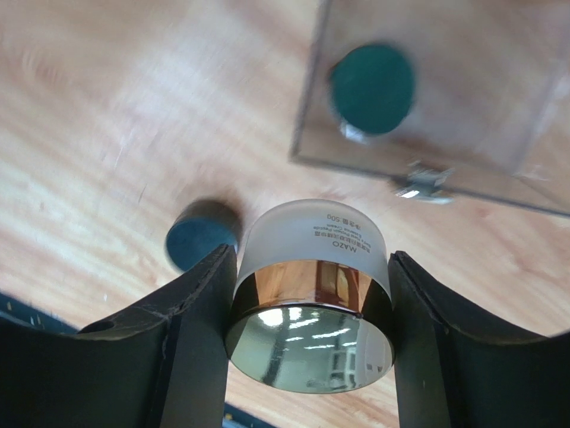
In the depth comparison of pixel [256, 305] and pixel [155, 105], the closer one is pixel [256, 305].
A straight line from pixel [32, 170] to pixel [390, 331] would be 10.1 inches long.
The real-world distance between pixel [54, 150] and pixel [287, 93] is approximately 6.1 inches.
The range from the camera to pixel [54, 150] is 10.1 inches.
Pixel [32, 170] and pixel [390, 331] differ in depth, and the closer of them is pixel [390, 331].
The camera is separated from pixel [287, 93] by 9.4 inches.
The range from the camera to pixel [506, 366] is 2.0 inches.
